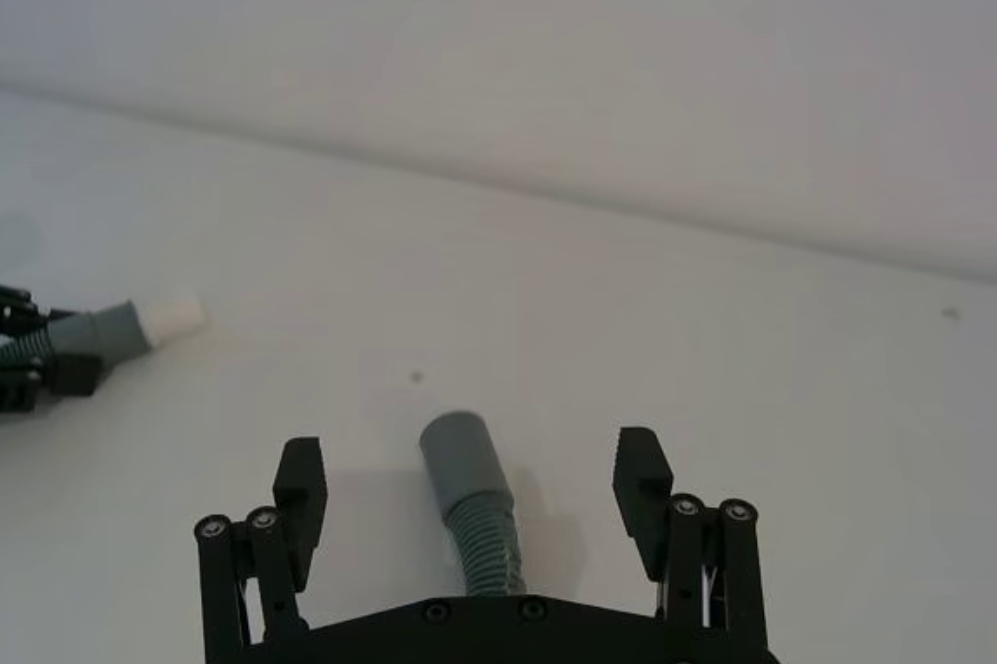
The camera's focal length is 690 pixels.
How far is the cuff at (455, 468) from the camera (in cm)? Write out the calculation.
Actual span: about 2.6 cm
Opposite edges: (429, 477), (495, 455)
Apparent span = sqrt((495 - 429)^2 + (477 - 455)^2) = 70 px
Distance = focal length * actual span / apparent span = 690 * 2.6 / 70 = 25.6 cm
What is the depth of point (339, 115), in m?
0.449
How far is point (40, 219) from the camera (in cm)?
40.4
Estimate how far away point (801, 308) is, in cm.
35.4
